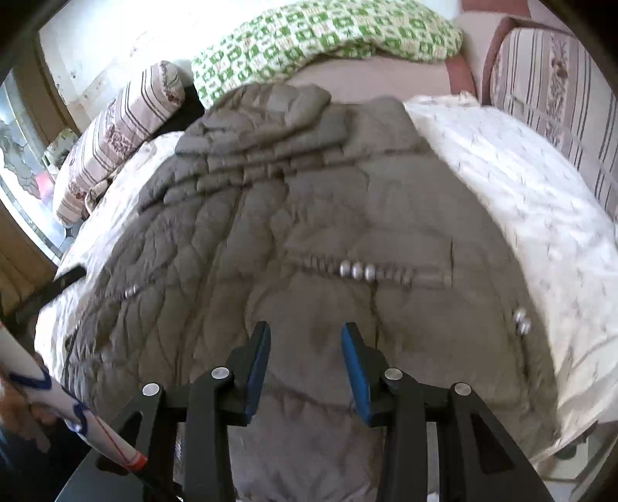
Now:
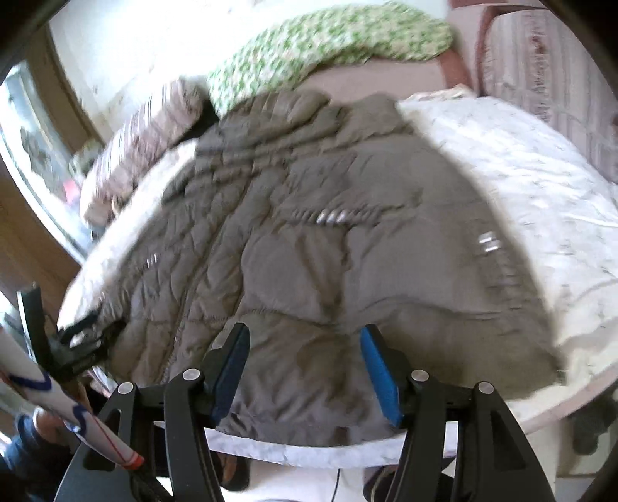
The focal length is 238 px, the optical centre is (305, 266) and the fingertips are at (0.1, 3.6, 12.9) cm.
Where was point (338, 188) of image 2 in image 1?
[357, 228]
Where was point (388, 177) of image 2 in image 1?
[415, 220]
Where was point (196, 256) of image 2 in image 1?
[186, 303]
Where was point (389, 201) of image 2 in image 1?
[422, 257]
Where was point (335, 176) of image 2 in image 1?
[349, 208]
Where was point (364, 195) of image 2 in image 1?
[391, 243]
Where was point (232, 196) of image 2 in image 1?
[221, 215]
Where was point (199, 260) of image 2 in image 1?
[192, 311]
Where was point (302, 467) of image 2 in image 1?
out of view
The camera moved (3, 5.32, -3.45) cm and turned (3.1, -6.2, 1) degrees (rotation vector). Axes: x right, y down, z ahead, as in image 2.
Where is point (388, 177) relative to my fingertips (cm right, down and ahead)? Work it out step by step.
Same point in image 1: (415, 220)
Lens distortion: small
With the camera's turn undone = (415, 220) rotated by (-3.1, 6.2, -1) degrees = (446, 229)
Parallax in x = 446 - 388 = 58 px
Pixels from centre = 446 - 305 = 141 px
Depth = (focal length * move right - pixels from centre * move ahead) / parallax = (238 * 3 - 141 * (-3.45)) / 58 = (714 - (-486.45)) / 58 = 1200.45 / 58 = 20.7 cm
Right of the camera ~ 7.9 cm
Down from the camera ~ -8.6 cm
Offset = (right, down, depth) - fingertips = (7.9, -8.6, 20.7) - (0.1, 3.6, 12.9) = (7.8, -12.2, 7.8) cm
Between the fingers? no
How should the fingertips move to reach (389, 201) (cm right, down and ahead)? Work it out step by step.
Same point in image 1: (422, 257)
Lens distortion: small
With the camera's turn undone = (422, 257) rotated by (-3.1, 6.2, -1) degrees = (456, 267)
Parallax in x = 456 - 389 = 67 px
Pixels from centre = 456 - 305 = 151 px
Depth = (focal length * move right - pixels from centre * move ahead) / parallax = (238 * 3 - 151 * (-3.45)) / 67 = (714 - (-520.95)) / 67 = 1234.95 / 67 = 18.4 cm
Right of the camera ~ 7.0 cm
Down from the camera ~ -5.5 cm
Offset = (right, down, depth) - fingertips = (7.0, -5.5, 18.4) - (0.1, 3.6, 12.9) = (6.9, -9.1, 5.5) cm
Between the fingers? no
